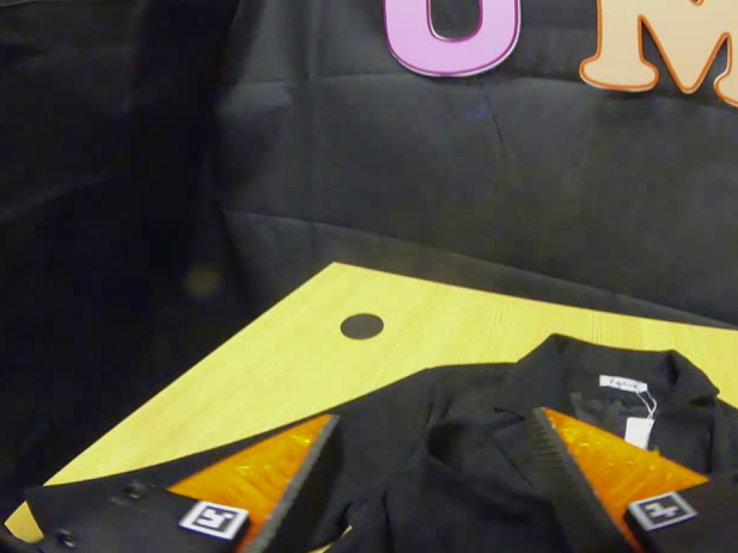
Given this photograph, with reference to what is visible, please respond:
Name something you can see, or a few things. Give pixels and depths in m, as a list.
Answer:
- black garment (449, 535): 0.211 m

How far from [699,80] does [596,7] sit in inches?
7.98

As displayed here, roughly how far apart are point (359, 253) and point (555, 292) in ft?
1.440

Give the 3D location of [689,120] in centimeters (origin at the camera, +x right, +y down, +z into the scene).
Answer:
(46.3, -27.6, 40.1)

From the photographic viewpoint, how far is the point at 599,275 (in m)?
0.601

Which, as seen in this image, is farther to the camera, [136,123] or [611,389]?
[136,123]

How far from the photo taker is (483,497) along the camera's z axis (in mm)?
242

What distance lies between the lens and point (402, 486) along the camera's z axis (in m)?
0.255

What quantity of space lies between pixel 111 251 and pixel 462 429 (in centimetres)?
83.0

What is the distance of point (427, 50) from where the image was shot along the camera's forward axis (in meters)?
0.604

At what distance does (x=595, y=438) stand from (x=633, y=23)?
639mm

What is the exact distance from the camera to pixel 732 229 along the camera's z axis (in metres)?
0.418

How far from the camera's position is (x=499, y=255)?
27.74 inches

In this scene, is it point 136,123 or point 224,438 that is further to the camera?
point 136,123

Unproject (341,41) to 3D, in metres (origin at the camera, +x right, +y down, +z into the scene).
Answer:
(-0.078, -0.553, 0.688)

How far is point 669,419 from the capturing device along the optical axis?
264 mm

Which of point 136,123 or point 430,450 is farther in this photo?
point 136,123

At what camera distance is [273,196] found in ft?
3.249
